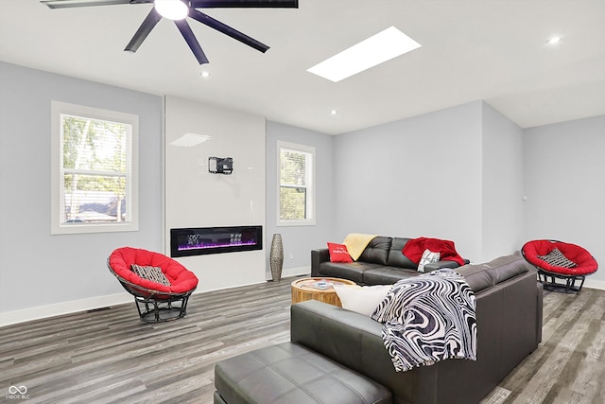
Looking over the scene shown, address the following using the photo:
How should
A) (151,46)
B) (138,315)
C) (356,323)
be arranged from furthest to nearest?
1. (138,315)
2. (151,46)
3. (356,323)

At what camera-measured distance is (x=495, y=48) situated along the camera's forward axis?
3.19 meters

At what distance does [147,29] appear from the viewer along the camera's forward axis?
212cm

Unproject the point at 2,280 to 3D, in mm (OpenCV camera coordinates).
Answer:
(-3394, 887, 3568)

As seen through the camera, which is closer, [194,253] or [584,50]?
[584,50]

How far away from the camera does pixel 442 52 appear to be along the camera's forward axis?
129 inches

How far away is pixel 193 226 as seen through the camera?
15.9 feet

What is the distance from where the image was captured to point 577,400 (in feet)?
7.01

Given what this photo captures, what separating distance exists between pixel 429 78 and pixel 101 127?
4.34 metres

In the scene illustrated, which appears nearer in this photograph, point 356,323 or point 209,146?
point 356,323

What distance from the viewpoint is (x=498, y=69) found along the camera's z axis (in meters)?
3.65

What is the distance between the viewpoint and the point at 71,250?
3.98 m

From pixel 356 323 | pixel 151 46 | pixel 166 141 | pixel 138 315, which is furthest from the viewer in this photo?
pixel 166 141

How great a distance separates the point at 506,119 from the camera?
214 inches

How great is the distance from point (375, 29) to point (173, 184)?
3.42 meters

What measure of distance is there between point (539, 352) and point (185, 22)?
12.9 ft

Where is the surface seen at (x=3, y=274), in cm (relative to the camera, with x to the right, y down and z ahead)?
(-339, 82, 357)

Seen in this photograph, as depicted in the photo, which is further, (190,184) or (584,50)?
(190,184)

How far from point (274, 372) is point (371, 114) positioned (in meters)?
4.80

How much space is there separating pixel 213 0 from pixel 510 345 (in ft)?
10.4

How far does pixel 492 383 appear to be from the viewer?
219 centimetres

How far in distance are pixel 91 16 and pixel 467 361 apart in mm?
3831

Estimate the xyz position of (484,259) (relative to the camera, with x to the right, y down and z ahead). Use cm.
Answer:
(267, 85, 463)
